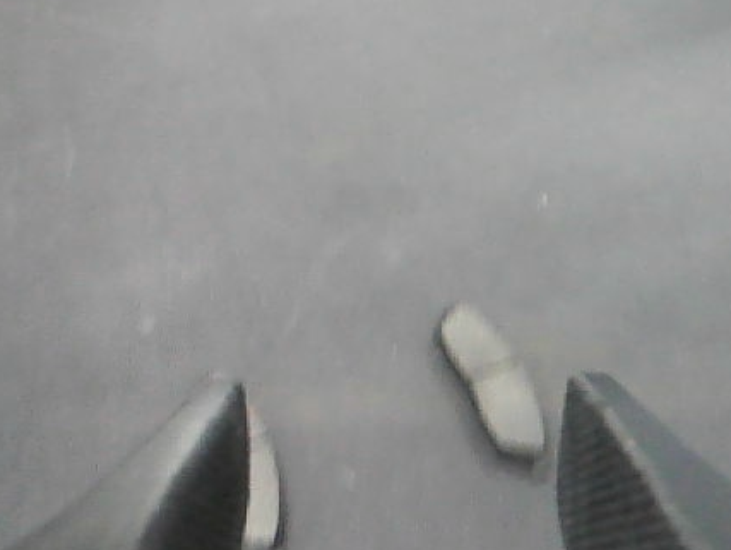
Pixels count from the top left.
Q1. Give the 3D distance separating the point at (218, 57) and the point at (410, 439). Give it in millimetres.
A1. approximately 397 millimeters

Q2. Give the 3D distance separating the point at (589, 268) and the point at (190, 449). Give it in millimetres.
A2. approximately 473 millimeters

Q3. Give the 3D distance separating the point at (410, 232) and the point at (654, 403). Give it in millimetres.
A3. approximately 191 millimeters

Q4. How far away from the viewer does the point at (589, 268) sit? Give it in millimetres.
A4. approximately 546 millimeters

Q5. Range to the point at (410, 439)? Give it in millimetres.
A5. approximately 463 millimeters

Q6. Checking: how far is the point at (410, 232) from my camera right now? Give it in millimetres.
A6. approximately 569 millimeters

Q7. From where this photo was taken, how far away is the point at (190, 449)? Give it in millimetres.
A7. approximately 104 millimeters

